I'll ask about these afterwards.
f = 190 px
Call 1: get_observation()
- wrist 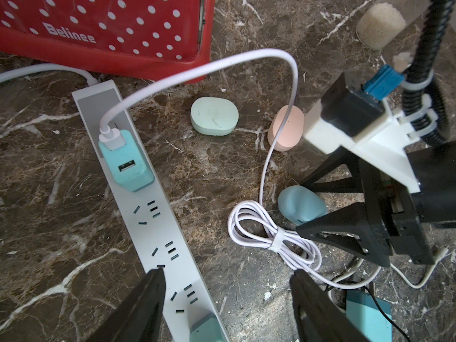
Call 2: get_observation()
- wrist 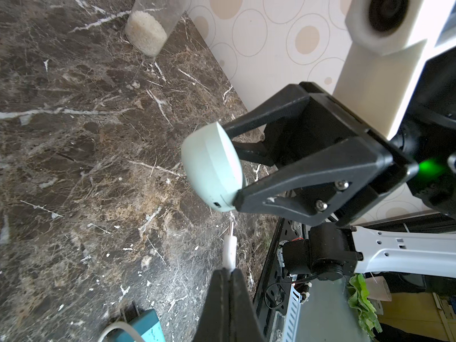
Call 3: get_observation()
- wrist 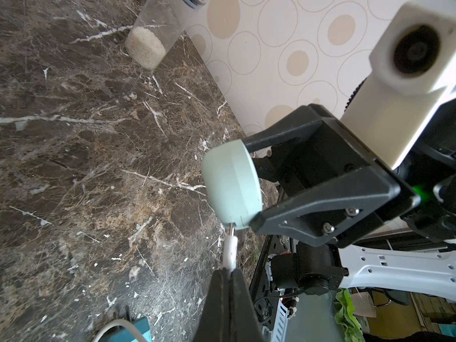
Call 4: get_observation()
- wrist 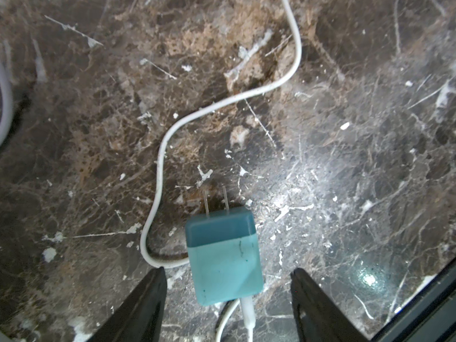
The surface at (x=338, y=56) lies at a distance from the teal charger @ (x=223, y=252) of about 14.4 centimeters.
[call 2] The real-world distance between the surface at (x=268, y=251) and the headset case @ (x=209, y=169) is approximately 37.3 centimeters.
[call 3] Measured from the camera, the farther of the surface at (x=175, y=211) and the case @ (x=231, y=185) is the surface at (x=175, y=211).
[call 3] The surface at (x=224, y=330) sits 6.2 centimeters from the camera.
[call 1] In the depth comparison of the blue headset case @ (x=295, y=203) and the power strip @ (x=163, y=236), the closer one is the power strip.
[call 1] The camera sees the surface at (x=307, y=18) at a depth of 33.5 centimeters.
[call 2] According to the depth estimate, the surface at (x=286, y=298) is 38.6 centimeters from the camera.
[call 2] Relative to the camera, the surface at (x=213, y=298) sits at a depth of 7.3 centimeters.
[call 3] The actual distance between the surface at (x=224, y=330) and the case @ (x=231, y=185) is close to 5.4 centimeters.
